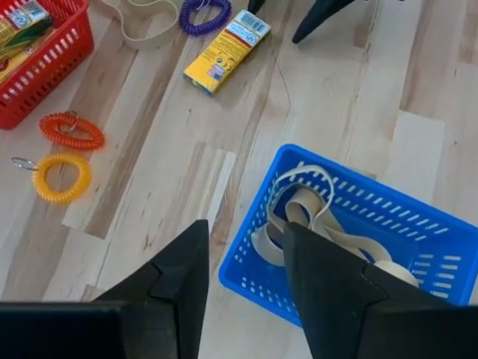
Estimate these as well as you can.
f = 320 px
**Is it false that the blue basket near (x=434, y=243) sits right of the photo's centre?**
no

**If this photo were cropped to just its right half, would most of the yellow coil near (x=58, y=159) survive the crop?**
no

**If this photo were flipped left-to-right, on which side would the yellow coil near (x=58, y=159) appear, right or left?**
right

